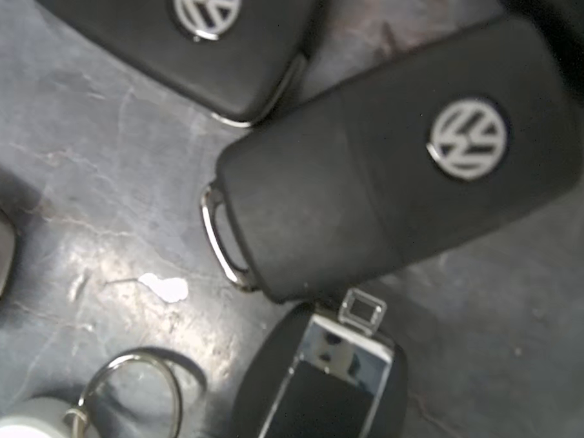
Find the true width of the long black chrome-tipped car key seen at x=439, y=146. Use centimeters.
3
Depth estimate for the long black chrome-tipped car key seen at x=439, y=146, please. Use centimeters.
7
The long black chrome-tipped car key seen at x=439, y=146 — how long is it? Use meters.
0.07
